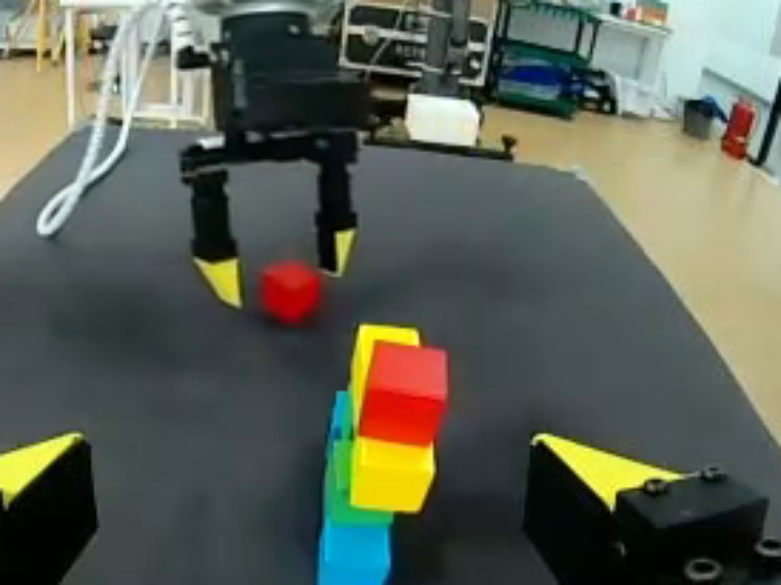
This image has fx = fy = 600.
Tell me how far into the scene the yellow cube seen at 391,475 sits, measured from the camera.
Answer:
approximately 22.6 cm
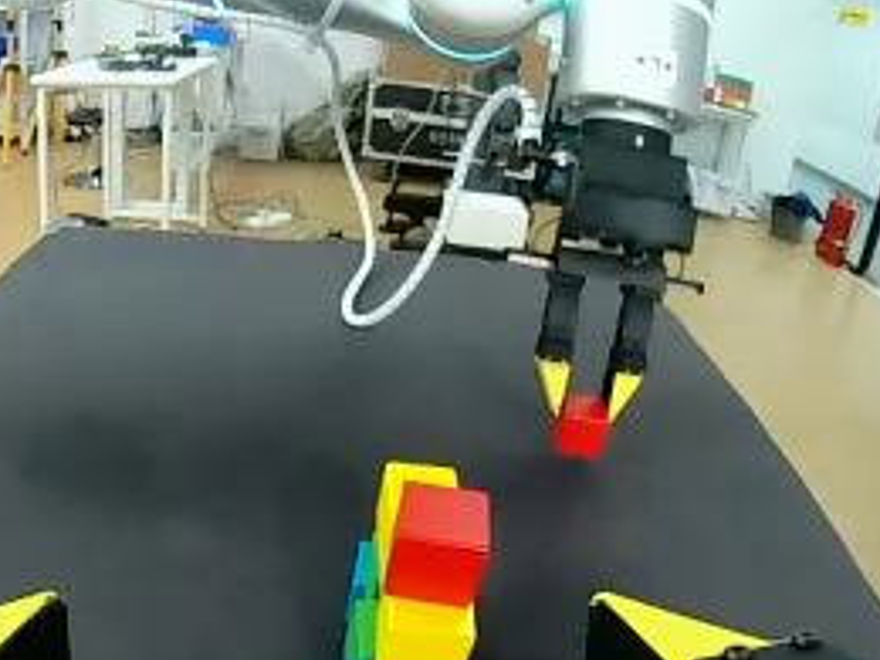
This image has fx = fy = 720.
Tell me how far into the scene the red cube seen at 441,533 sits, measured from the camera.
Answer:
approximately 22.2 cm
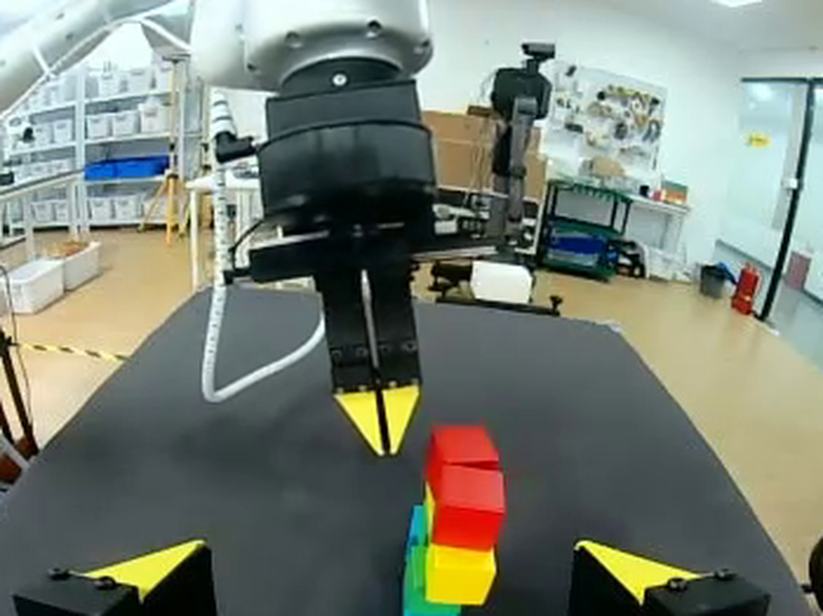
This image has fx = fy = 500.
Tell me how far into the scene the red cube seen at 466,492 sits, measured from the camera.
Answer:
approximately 22.7 cm
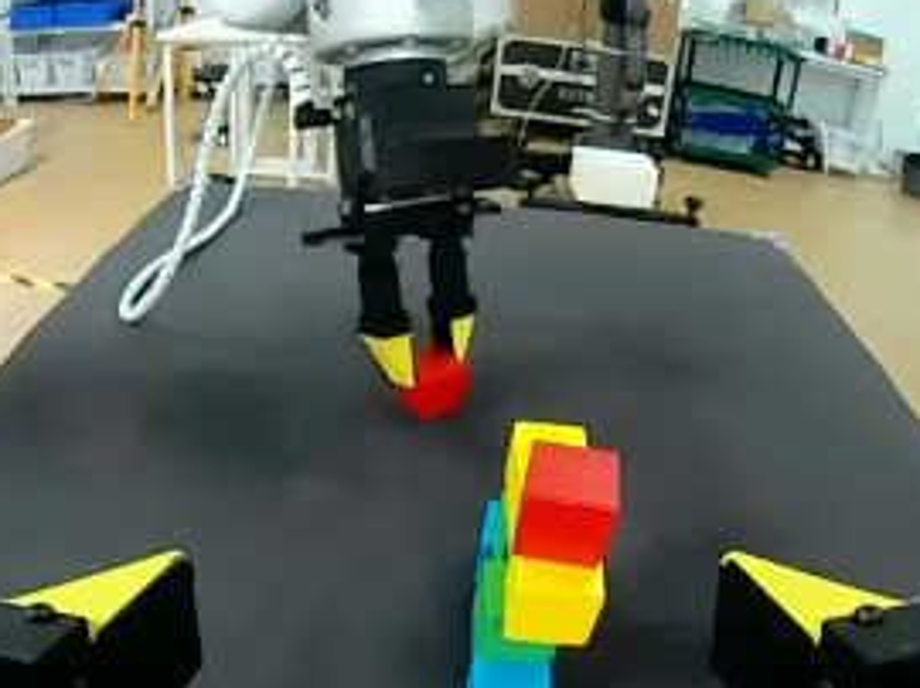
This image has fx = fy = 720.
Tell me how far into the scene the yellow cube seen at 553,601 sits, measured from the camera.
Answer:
approximately 22.6 cm
